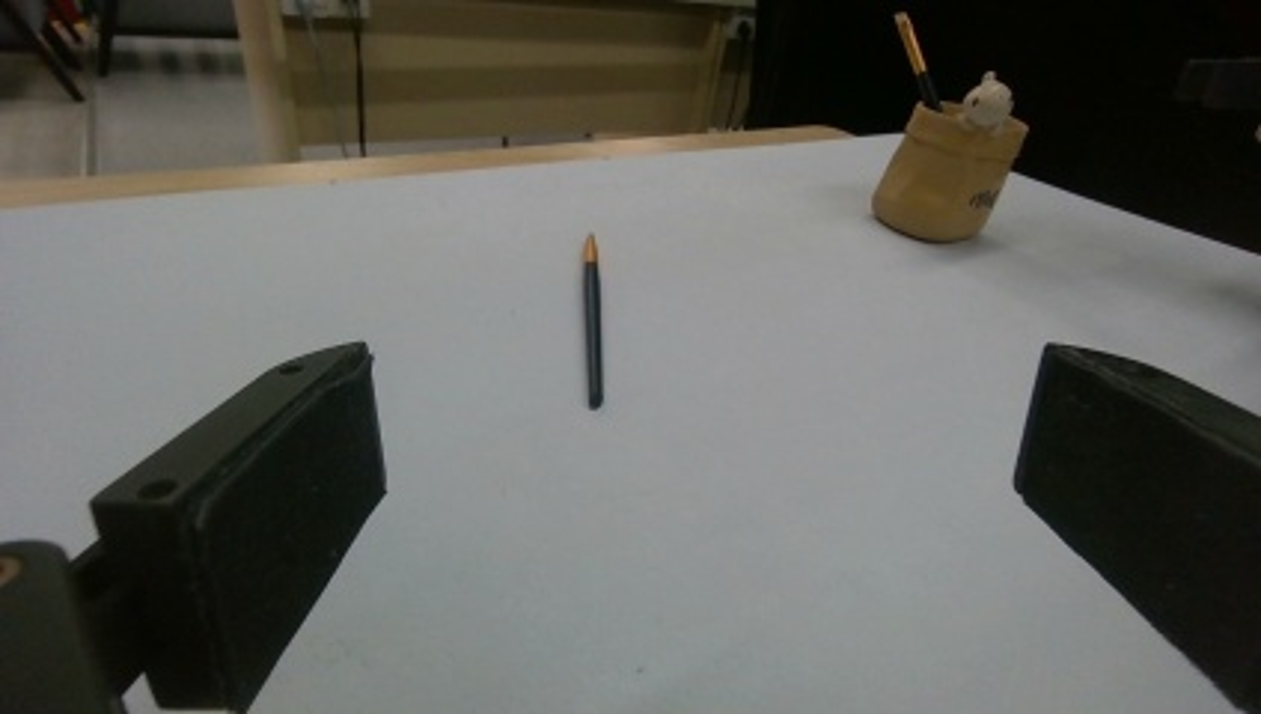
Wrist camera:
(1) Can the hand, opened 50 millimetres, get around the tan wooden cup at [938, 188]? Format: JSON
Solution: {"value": false}
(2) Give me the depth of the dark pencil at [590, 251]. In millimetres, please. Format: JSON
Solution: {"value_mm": 339}
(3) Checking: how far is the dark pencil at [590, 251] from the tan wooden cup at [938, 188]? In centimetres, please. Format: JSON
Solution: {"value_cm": 24.1}
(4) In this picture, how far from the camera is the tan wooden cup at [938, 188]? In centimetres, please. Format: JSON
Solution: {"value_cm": 41.8}
